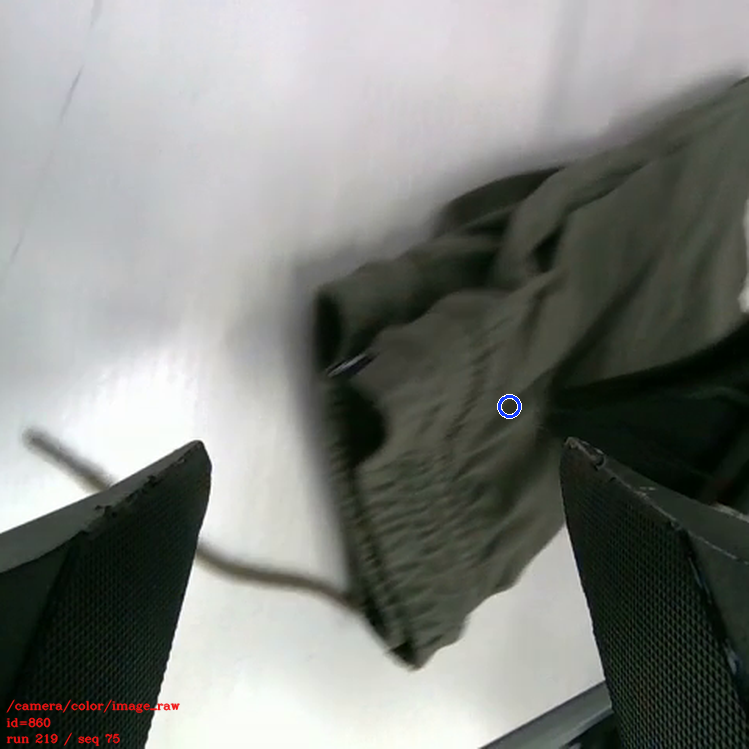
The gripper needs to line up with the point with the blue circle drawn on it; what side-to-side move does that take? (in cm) right: 7.1 cm
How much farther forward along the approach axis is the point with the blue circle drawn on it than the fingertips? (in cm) 11.4 cm
